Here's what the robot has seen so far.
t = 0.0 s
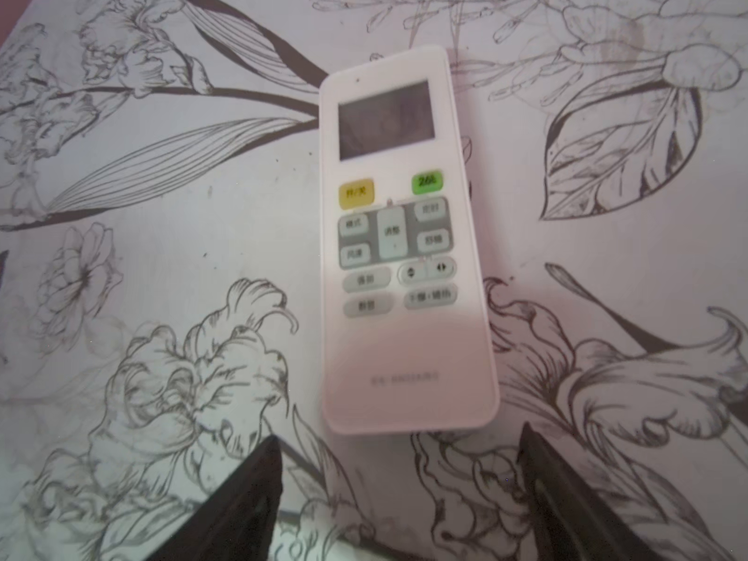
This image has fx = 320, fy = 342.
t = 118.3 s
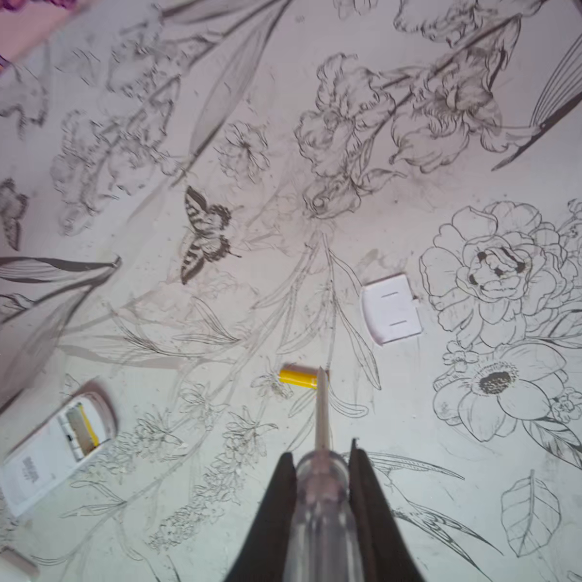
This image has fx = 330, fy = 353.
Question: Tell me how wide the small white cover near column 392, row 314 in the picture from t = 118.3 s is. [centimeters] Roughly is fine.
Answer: About 4 cm, judging by the image.

